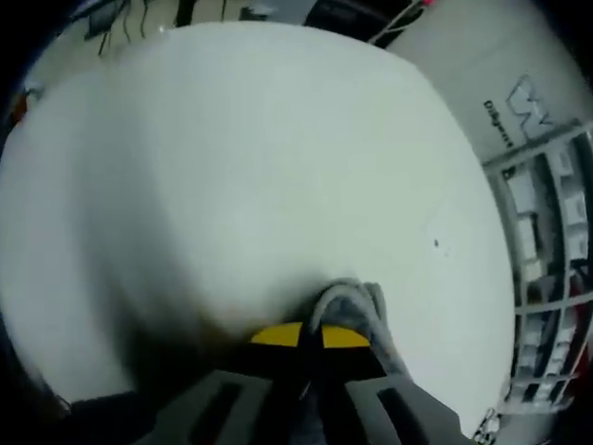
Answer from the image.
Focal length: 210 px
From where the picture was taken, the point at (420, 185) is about 25.9 cm away.
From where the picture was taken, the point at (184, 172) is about 14.2 cm away.
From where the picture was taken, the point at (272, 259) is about 15.3 cm away.
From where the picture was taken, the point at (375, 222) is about 20.2 cm away.
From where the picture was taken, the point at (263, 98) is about 19.0 cm away.
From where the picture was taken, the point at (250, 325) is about 13.3 cm away.
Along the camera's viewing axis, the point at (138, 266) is 11.2 cm out.
